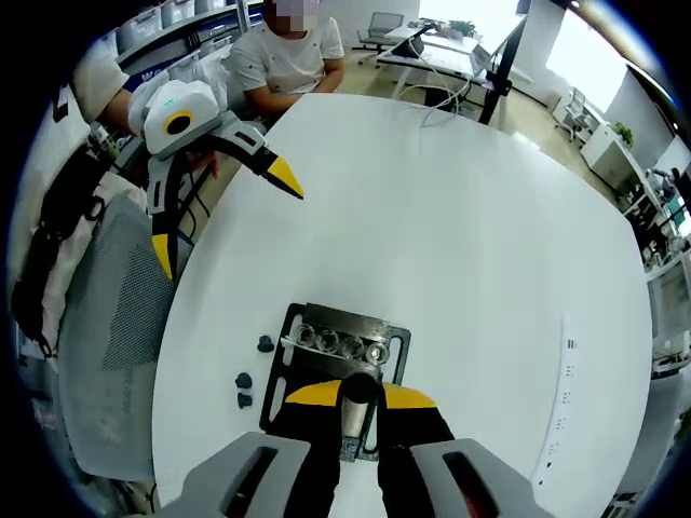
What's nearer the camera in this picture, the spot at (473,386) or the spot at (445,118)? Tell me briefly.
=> Closer: the spot at (473,386)
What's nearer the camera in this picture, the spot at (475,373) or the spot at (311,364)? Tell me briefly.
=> Closer: the spot at (311,364)
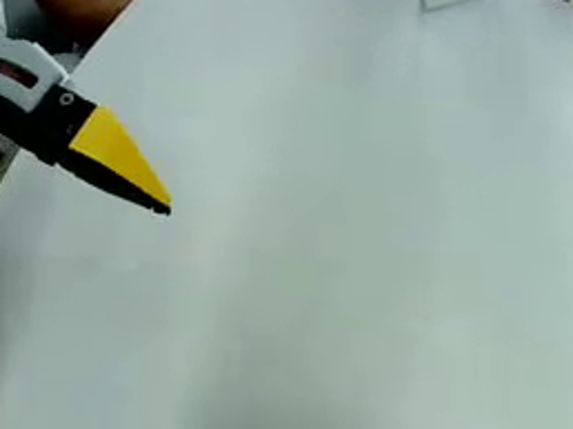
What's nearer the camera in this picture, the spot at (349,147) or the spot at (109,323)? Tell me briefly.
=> Closer: the spot at (109,323)
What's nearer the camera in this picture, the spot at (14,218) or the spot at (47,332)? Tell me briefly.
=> Closer: the spot at (47,332)
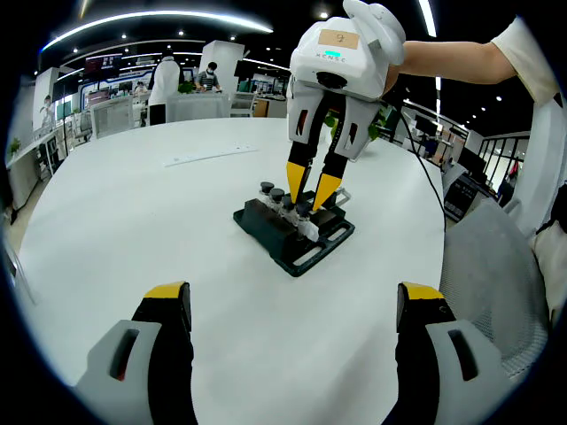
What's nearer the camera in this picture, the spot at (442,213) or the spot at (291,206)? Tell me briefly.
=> Closer: the spot at (291,206)
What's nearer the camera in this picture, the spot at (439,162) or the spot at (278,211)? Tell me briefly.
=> Closer: the spot at (278,211)
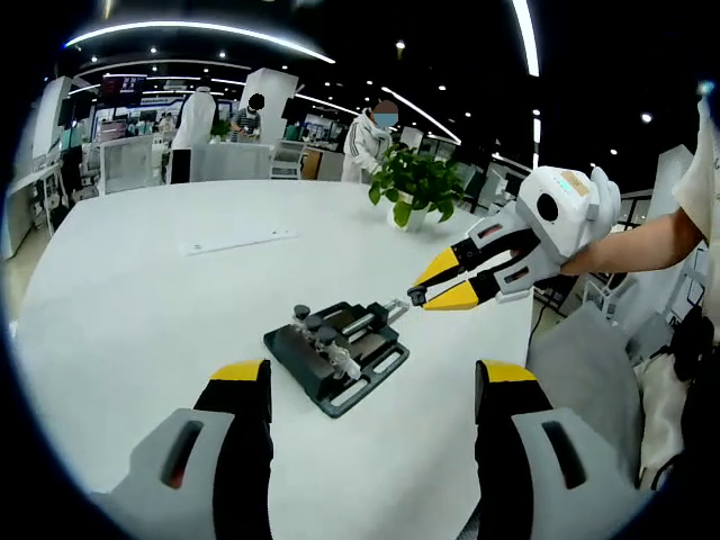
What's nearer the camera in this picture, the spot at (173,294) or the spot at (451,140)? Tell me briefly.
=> Closer: the spot at (173,294)
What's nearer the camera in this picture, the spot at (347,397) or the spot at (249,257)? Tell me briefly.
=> Closer: the spot at (347,397)
